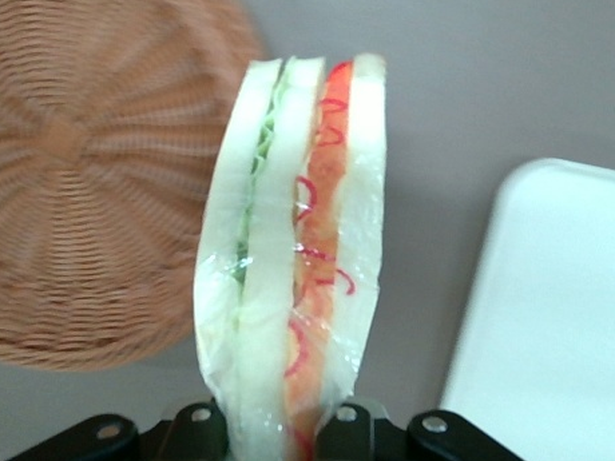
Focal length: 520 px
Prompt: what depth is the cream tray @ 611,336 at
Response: 14.5 inches

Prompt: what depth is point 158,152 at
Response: 13.4 inches

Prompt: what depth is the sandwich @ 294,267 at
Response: 4.8 inches

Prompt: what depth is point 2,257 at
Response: 14.5 inches

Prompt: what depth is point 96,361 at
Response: 13.2 inches

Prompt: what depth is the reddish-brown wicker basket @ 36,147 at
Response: 13.7 inches

